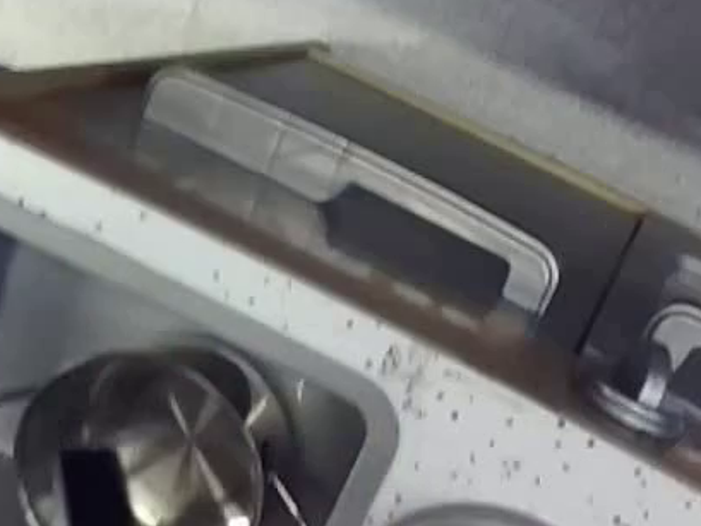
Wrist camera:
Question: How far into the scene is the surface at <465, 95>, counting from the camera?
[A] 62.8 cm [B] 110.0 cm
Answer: B

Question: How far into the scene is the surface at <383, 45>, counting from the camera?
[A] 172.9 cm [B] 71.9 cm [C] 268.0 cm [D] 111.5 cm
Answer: D

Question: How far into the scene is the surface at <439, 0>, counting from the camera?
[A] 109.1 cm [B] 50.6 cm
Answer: A

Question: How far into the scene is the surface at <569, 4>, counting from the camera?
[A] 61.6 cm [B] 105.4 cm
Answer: B

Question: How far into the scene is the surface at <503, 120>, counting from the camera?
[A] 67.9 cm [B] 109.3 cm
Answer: B

